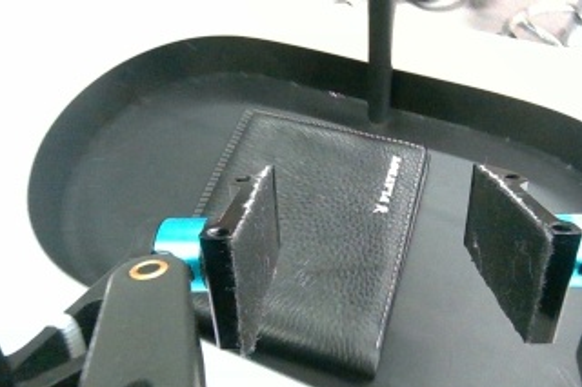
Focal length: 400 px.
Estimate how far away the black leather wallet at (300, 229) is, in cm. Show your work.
Real size ≈ 11.4 cm
Edge pixels: (271, 351), (327, 123)
Apparent size = √((327 − 271)² + (351 − 123)²) = 235 px
Distance = focal length × real size / apparent size = 400 × 11.4 / 235 = 19.4 cm
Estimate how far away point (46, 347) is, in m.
0.067
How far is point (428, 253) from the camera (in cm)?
18.5
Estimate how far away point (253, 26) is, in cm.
24.0
